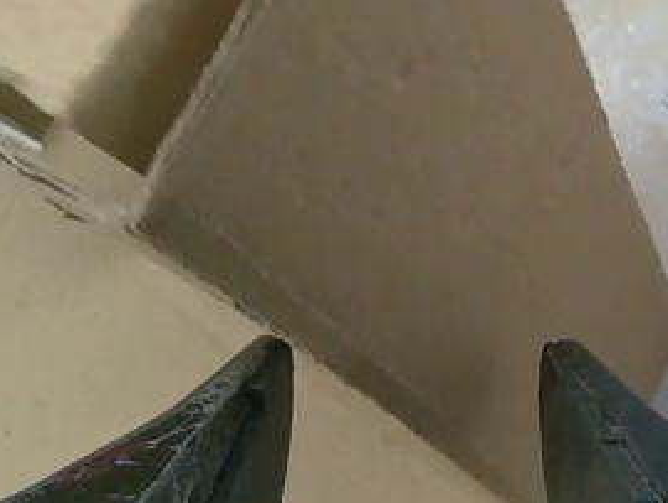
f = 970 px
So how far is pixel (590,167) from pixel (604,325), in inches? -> Straight line: 1.7 inches.
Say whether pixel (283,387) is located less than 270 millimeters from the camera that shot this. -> yes
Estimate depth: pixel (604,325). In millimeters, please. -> The camera is 192 millimeters from pixel (604,325).
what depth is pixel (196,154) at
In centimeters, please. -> It's 9.6 centimeters away.
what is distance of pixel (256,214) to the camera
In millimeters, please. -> About 104 millimeters from the camera.
